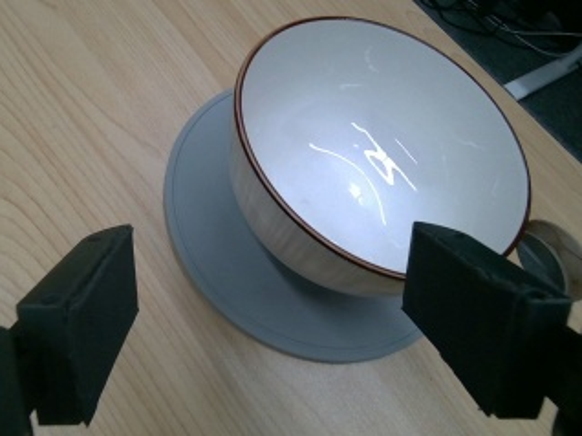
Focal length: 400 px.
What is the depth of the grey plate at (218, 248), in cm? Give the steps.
Real span ~ 13.1 cm
Edges: (174, 143), (352, 361)
Apparent span = sqrt((352 - 174)**2 + (361 - 143)**2) = 281 px
Distance from the camera = focal length * real span / apparent span = 400 * 13.1 / 281 = 18.6 cm
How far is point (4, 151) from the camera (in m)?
0.18
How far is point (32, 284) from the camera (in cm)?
16.1
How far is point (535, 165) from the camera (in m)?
0.26
